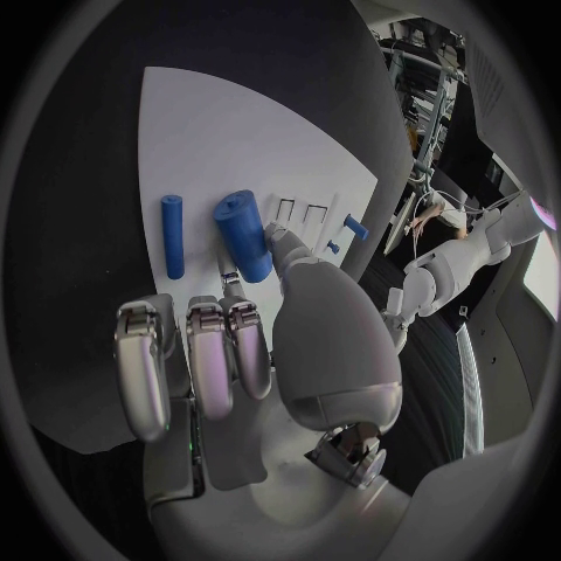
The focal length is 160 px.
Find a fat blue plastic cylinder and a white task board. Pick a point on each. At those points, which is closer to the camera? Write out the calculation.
Fat blue plastic cylinder: at (243, 234), depth ≈ 11.5 cm
White task board: at (223, 130), depth ≈ 8.8 cm
Compare the depths: 8.8 < 11.5
Answer: white task board
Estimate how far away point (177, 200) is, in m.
0.084
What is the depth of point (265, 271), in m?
0.142
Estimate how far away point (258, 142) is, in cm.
10.8
